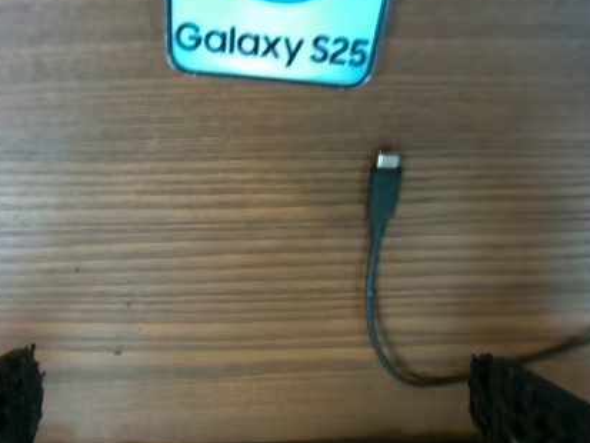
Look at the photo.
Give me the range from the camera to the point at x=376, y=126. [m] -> 0.180 m
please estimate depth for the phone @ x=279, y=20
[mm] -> 145 mm
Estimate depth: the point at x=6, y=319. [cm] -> 22.7 cm
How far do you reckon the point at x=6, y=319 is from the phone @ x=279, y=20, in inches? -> 7.8 in
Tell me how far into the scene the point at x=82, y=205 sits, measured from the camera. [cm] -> 19.0 cm
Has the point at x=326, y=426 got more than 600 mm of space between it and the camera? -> no
